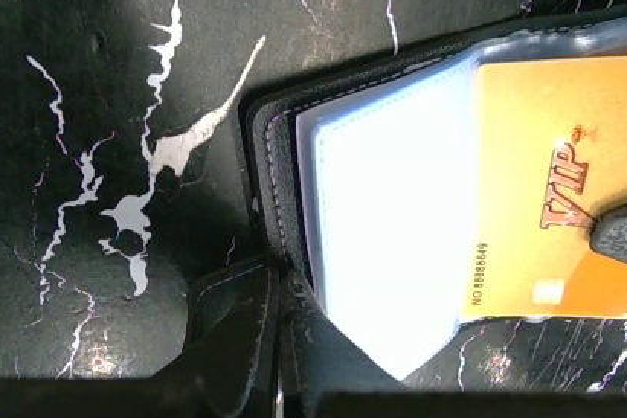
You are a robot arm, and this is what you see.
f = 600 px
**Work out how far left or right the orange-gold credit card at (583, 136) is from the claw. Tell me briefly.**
7.9 centimeters right, more or less.

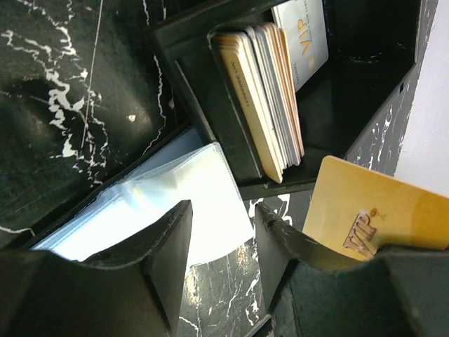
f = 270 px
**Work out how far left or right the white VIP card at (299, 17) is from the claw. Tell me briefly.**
5.8 centimeters right, more or less.

